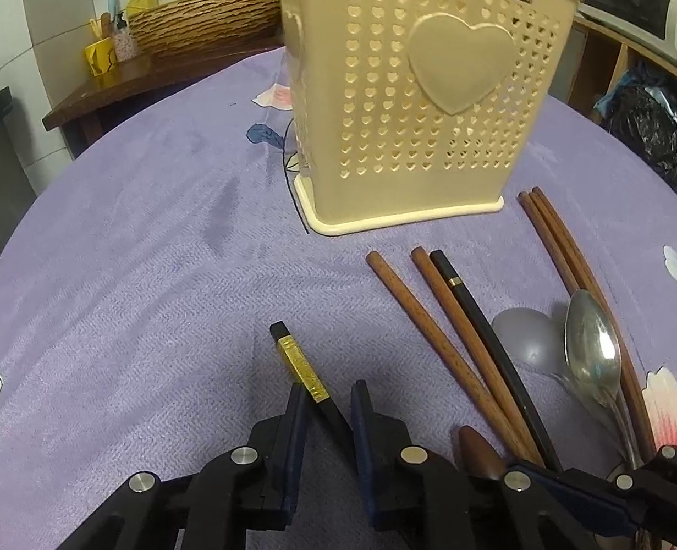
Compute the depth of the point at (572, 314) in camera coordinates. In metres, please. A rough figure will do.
0.13 meters.
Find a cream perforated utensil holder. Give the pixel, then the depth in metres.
(416, 103), 0.13 meters
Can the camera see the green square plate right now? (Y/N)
N.
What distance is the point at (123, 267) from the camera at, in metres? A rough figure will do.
0.16 meters.
